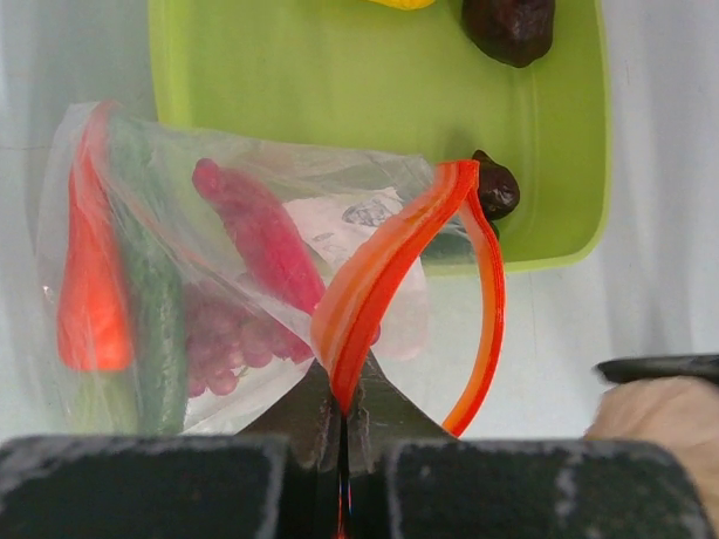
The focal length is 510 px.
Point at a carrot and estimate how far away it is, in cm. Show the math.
Pixel: (91, 319)
Opposite edges: (76, 154), (97, 370)
Span in pixels = sqrt((97 - 76)^2 + (370 - 154)^2) = 217 px
Real span: about 12.1 cm
Depth = focal length * real span / span in pixels = 510 * 12.1 / 217 = 28.4 cm
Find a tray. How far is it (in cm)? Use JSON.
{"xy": [340, 73], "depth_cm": 39.5}
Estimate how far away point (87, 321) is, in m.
0.27
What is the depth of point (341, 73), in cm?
39.5
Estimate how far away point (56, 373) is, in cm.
30.6
